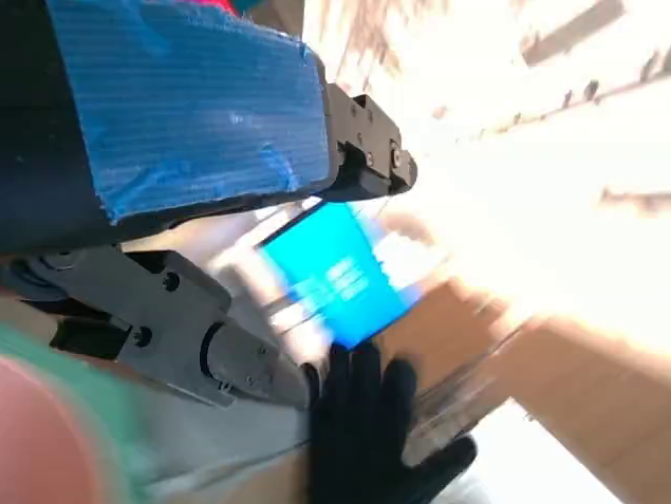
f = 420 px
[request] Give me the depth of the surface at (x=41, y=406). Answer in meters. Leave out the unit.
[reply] 0.304
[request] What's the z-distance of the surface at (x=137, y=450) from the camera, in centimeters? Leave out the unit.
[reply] 50.0
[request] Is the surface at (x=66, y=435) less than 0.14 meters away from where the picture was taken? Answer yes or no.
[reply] no
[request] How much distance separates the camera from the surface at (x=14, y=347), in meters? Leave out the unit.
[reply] 0.423
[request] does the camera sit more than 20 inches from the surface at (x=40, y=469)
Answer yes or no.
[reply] no
